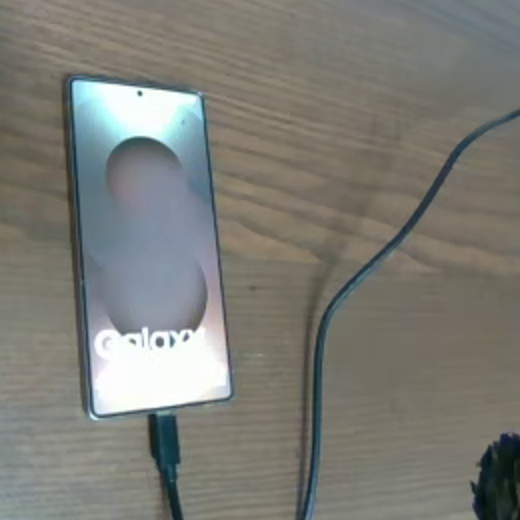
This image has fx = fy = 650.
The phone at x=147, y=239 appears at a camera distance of 32.4 cm.
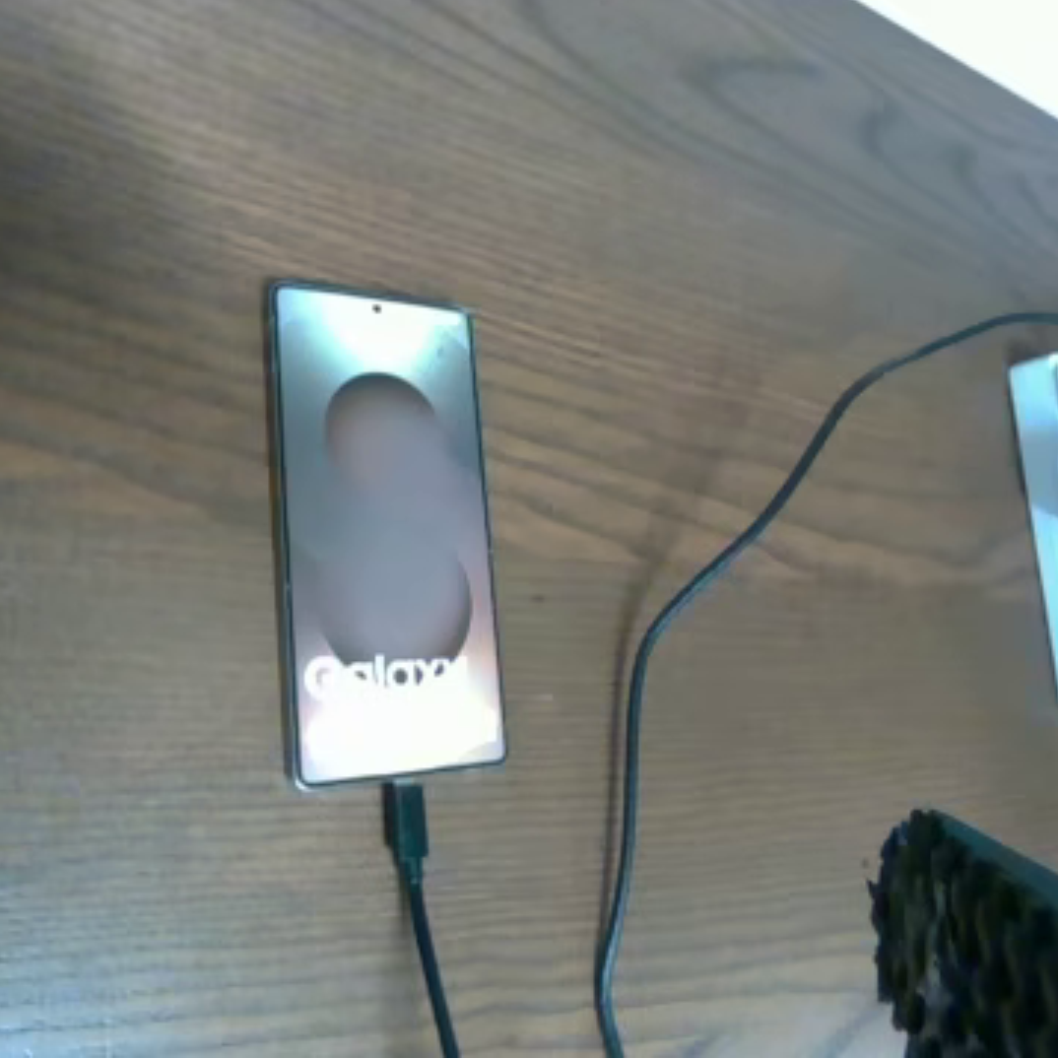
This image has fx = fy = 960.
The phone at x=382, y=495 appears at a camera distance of 32.5 cm.
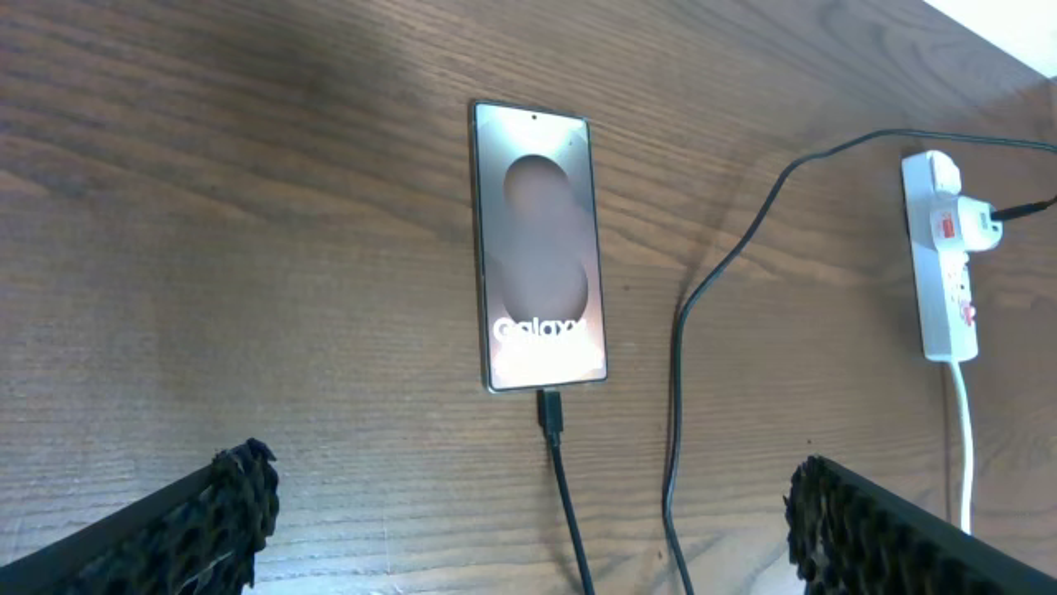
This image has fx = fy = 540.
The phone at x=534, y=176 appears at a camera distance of 31.3 cm.
